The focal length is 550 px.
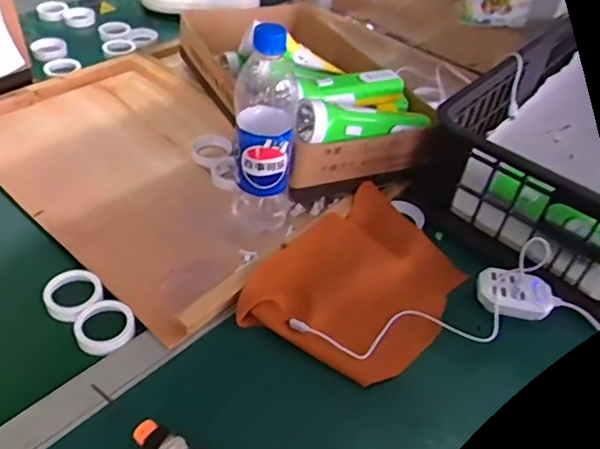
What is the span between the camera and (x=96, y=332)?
520mm

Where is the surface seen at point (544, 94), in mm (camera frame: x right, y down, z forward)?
(358, -191, 808)

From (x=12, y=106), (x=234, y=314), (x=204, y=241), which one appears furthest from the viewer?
(x=12, y=106)

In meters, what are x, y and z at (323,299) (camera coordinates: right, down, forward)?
(0.024, 0.078, 0.571)

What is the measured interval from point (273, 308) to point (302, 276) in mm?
50

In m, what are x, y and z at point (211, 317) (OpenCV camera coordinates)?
(-0.085, 0.090, 0.530)

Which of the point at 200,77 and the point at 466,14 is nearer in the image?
the point at 200,77

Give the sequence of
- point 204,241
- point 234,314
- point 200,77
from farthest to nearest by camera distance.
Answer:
1. point 200,77
2. point 204,241
3. point 234,314

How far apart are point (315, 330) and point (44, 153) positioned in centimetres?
44.7

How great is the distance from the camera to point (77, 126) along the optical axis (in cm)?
78.0

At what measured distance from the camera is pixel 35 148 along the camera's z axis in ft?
2.391

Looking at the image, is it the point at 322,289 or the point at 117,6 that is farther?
the point at 117,6

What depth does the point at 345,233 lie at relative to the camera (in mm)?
633

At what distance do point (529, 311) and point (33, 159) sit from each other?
2.047 ft

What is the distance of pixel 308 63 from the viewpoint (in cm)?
77.3

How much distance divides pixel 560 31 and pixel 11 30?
0.783 m

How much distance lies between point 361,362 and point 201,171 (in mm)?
339

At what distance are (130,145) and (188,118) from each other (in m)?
0.093

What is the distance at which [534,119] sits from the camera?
0.814m

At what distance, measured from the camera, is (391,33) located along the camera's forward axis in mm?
1132

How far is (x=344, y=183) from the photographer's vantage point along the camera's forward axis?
65.8cm

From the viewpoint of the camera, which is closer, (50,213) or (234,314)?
(234,314)

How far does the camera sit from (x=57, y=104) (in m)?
0.809
